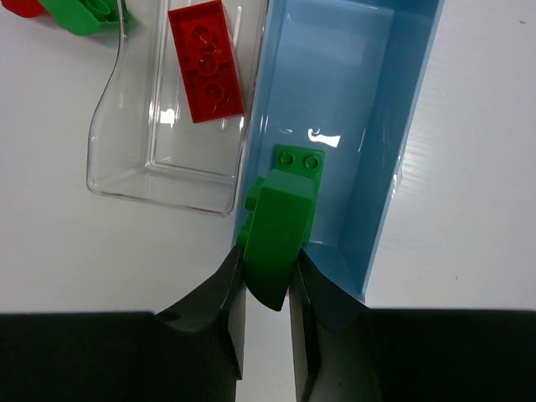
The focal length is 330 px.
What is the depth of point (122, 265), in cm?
25.1
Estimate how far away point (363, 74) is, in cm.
21.0
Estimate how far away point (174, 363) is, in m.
0.042
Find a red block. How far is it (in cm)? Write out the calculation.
Pixel: (199, 31)
Endpoints: (180, 68), (232, 56)
Size in pixels = sqrt((232 - 180)^2 + (68 - 56)^2) = 53 px
Physical size: about 3.2 cm
Distance from the camera = focal length * physical size / size in pixels = 330 * 3.2 / 53 = 19.9 cm
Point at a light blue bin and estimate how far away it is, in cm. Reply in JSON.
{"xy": [343, 62], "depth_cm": 20.9}
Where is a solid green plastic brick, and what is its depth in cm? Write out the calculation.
Pixel: (274, 234)
Endpoints: (252, 293), (290, 173)
Size in pixels = sqrt((290 - 252)^2 + (293 - 173)^2) = 126 px
Physical size: about 4.9 cm
Distance from the camera = focal length * physical size / size in pixels = 330 * 4.9 / 126 = 12.8 cm
